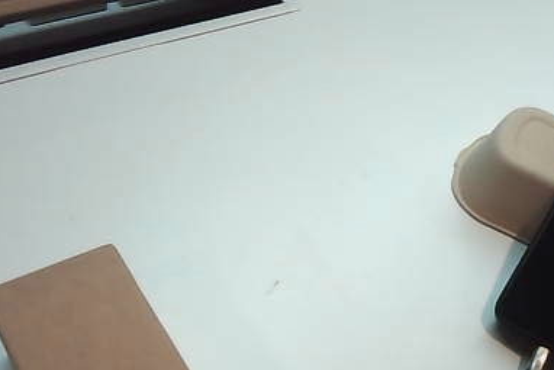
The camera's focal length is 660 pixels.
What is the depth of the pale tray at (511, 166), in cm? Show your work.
Physical span ≈ 10.3 cm
Opposite edges: (478, 222), (548, 113)
Apparent span = √((548 − 478)² + (222 − 113)²) = 130 px
Depth = focal length × physical span ÷ apparent span = 660 × 10.3 ÷ 130 = 52.3 cm
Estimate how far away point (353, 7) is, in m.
0.646
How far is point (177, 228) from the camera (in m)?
0.443
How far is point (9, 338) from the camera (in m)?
0.305
